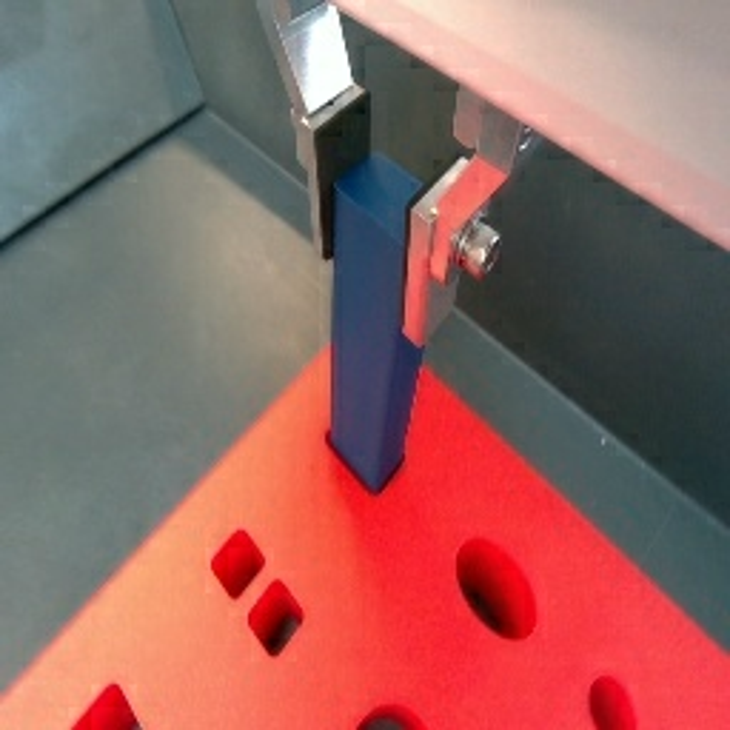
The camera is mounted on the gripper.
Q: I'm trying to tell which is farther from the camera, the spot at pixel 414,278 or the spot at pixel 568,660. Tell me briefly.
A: The spot at pixel 568,660 is more distant.
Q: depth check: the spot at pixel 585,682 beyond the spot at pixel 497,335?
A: No.
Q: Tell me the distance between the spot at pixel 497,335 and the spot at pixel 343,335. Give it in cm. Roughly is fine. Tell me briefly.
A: I get 18 centimeters.
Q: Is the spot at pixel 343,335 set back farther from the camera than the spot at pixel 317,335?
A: No.
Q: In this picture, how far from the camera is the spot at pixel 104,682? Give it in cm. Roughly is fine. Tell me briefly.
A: 17 centimeters from the camera.
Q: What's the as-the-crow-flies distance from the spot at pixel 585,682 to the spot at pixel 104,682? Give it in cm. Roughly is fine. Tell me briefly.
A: It comes to 19 centimeters.
